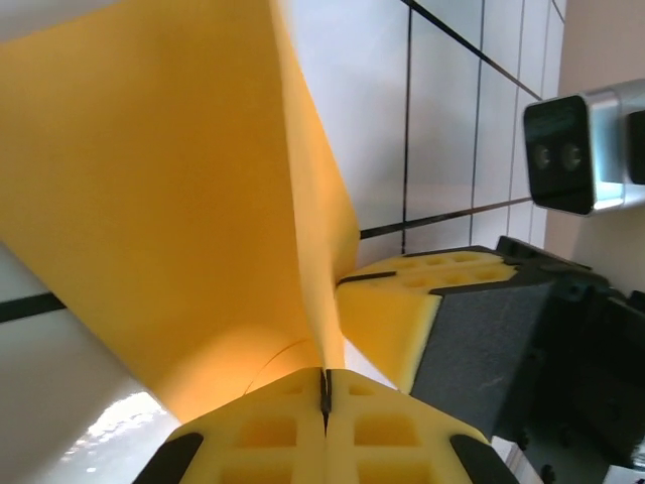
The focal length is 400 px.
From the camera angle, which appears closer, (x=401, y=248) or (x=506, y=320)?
(x=506, y=320)

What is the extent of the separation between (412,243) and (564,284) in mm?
85

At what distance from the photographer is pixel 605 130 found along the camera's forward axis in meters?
0.12

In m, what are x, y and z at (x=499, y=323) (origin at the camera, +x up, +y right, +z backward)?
(-0.025, 0.056, -0.124)

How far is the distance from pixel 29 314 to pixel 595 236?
0.18 metres

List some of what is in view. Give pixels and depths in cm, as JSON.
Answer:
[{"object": "paper", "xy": [171, 203], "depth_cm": 9.8}]

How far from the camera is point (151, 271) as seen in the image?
0.10 meters

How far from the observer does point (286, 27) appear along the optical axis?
0.392ft

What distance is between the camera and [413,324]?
122 millimetres

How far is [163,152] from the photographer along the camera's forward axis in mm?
95

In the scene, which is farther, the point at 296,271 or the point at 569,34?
the point at 569,34

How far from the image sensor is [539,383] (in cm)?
13.5

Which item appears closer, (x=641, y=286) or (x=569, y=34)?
(x=641, y=286)

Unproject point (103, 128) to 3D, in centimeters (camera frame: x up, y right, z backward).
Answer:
(2.5, -4.6, -8.4)

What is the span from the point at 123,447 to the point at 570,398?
13.2 cm

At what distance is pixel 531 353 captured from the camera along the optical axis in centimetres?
13.0

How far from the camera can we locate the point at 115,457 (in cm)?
9.2

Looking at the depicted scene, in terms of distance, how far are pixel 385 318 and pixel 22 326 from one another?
96 millimetres
